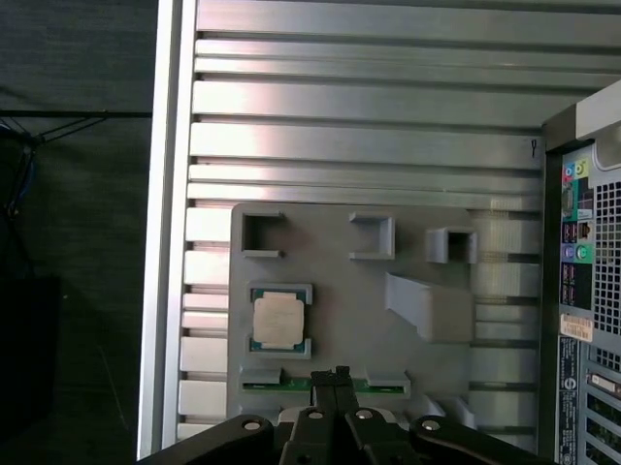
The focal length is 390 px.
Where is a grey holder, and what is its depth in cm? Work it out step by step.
Position in the image: (439, 310)
Endpoints: (422, 337), (434, 285)
Size in pixels = √((434 − 422)² + (337 − 285)²) = 53 px
Real size ≈ 2.9 cm
Depth = focal length × real size ÷ size in pixels = 390 × 2.9 ÷ 53 = 21.3 cm
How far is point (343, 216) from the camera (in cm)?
35.0
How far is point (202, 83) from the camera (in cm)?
36.2
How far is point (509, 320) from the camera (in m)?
0.35
